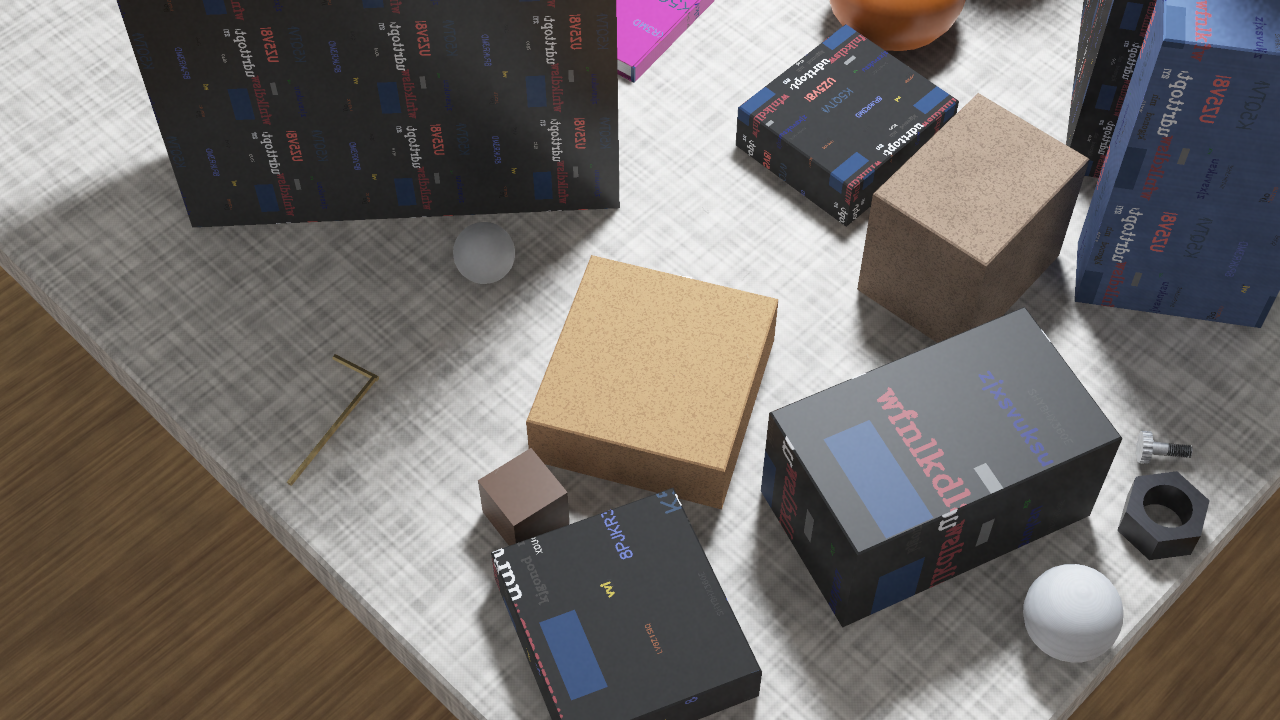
Which of these two is further from the camera: the box at pixel (842, 122), the block at pixel (523, 499)?
[A] the block
[B] the box
B
Determine the distance from the box at pixel (842, 122) to the block at pixel (523, 499).
[A] 60 millimeters
[B] 255 millimeters
[C] 123 millimeters
[D] 29 millimeters
B
Find the distance between pixel (1115, 104) and the camera.
[A] 841 millimeters
[B] 508 millimeters
[C] 307 millimeters
[D] 1392 millimeters
A
What distance separates the hex key at pixel (340, 418) from the camera?
[A] 803 millimeters
[B] 463 millimeters
A
Can you tell how far pixel (71, 121) is from the camera?
[A] 1545 millimeters
[B] 907 millimeters
B
Not the pixel distance, the real one: how far is the hex key at pixel (340, 418) from pixel (657, 572)?
[A] 169 millimeters
[B] 82 millimeters
[C] 118 millimeters
A
Camera distance of pixel (947, 289)?
[A] 488 millimeters
[B] 795 millimeters
B
